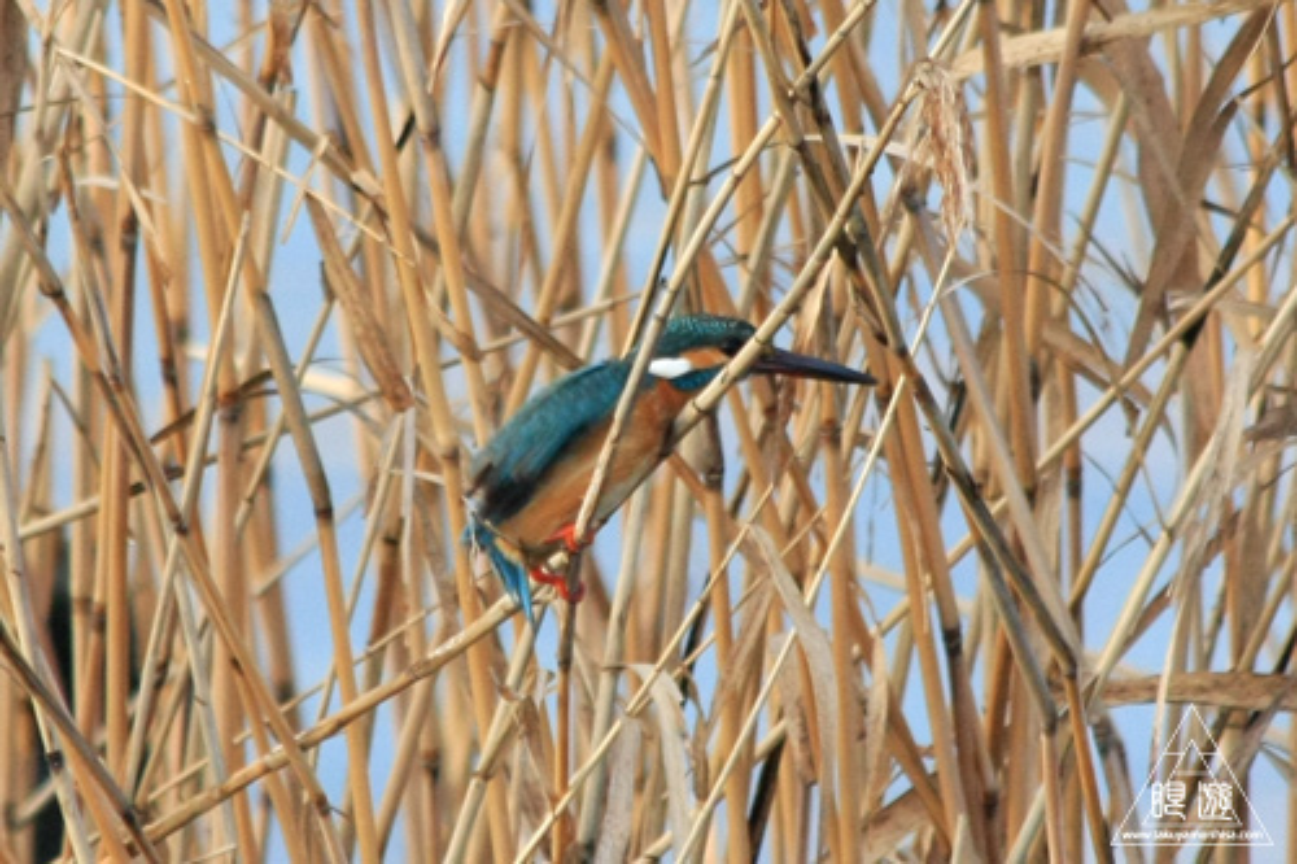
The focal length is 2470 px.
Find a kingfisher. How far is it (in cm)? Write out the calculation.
Location: (577, 434)
Edge pixels: (473, 543), (753, 330)
Span in the image = √((753 − 473)² + (543 − 330)²) = 352 px
Physical span ≈ 11.2 cm
Distance from the camera = focal length × physical span ÷ span in the image = 2470 × 11.2 ÷ 352 = 78.6 cm
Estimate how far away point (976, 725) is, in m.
0.786
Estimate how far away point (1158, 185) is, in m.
0.823
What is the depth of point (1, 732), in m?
1.020
